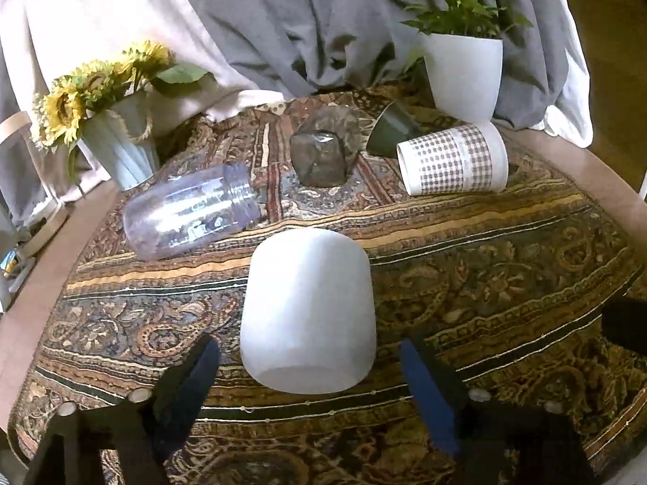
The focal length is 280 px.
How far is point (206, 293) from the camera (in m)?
0.217
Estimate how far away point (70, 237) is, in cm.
39.1
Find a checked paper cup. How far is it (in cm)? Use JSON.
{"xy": [451, 160], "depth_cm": 20.9}
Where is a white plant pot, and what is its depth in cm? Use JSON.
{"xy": [463, 75], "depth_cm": 31.5}
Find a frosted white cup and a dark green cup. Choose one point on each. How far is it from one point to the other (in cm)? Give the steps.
Frosted white cup: at (308, 310), depth ≈ 11.6 cm
Dark green cup: at (389, 130), depth ≈ 28.1 cm
Offset in the image plane ≈ 18.9 cm
Depth offset = 28.1 - 11.6 = 16.5 cm
Distance = sqrt(offset in the image plane^2 + depth offset^2) = sqrt(18.9^2 + 16.5^2) = 25.1 cm
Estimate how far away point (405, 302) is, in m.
0.176
